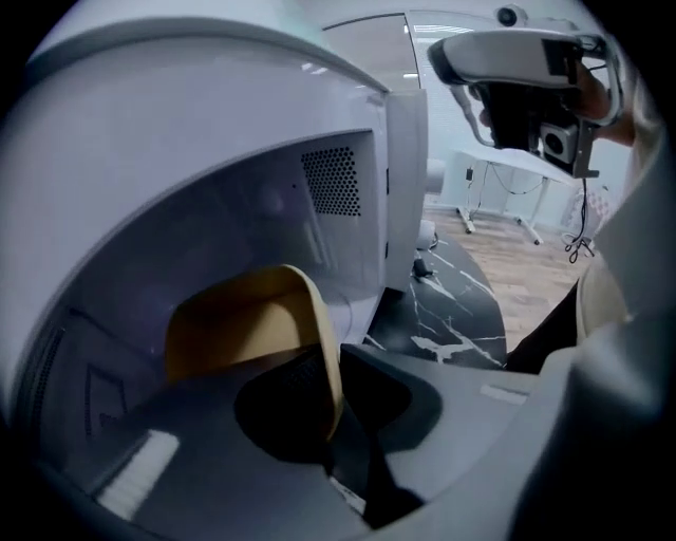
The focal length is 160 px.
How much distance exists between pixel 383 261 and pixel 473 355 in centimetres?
18.3

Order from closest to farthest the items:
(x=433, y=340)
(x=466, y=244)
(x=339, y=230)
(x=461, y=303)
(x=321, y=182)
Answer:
(x=321, y=182), (x=339, y=230), (x=433, y=340), (x=461, y=303), (x=466, y=244)

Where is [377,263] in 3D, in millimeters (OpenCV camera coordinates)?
(42, -6, 159)

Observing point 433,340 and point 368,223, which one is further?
point 433,340

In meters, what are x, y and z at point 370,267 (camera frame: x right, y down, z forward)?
(0.036, -0.001, 0.168)

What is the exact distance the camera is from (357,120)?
69 mm

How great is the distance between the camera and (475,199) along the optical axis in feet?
4.75

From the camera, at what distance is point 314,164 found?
120 mm

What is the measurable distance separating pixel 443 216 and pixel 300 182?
6.775 ft

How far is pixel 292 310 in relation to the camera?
5.33 inches

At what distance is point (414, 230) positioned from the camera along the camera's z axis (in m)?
0.16

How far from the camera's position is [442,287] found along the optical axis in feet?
0.80

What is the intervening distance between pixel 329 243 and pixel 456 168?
210.6 cm

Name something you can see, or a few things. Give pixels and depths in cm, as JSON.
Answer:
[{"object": "tan food container", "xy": [244, 318], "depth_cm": 14.1}]

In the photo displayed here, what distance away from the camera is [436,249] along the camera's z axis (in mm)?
307

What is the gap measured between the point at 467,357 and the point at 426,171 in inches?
9.05

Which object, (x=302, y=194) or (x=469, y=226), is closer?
(x=302, y=194)

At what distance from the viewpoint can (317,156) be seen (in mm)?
113
